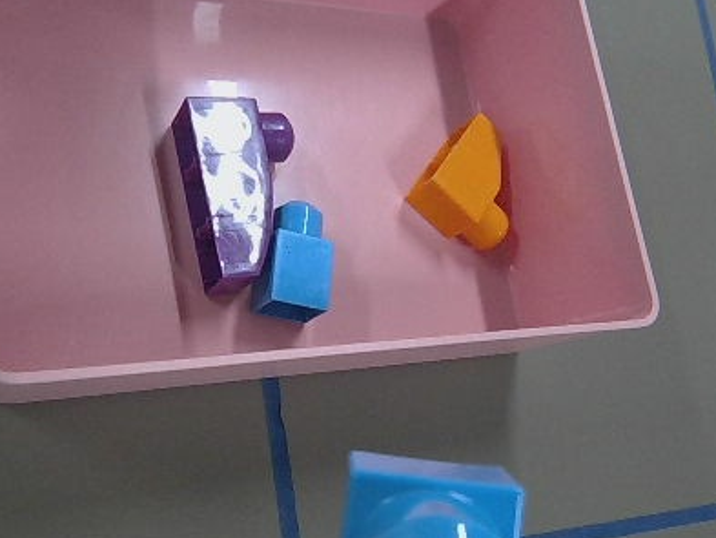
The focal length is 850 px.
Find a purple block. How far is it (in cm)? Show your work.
Position in the image: (226, 143)
Edge pixels: (232, 99), (232, 290)
Apparent size = 290 - 99 = 191 px
Physical size ≈ 9.8 cm
Depth = focal length × physical size / apparent size = 850 × 9.8 / 191 = 43.6 cm
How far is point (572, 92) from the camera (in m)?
0.469
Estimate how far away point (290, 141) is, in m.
0.452
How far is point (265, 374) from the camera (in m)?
0.412
